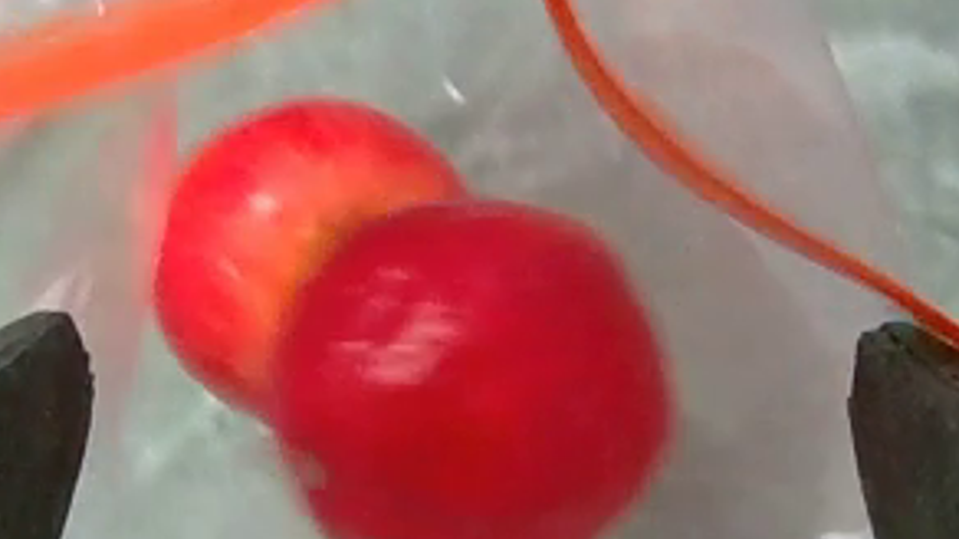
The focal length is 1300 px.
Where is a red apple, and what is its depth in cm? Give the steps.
Position in the image: (474, 405)
Edge pixels: (296, 480), (643, 306)
Apparent span = √((643 - 296)² + (480 - 306)²) = 388 px
Real span ≈ 7.2 cm
Distance = focal length · real span / apparent span = 1300 · 7.2 / 388 = 24.1 cm
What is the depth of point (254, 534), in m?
0.349
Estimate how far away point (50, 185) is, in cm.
41.4
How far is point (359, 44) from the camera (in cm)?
37.9
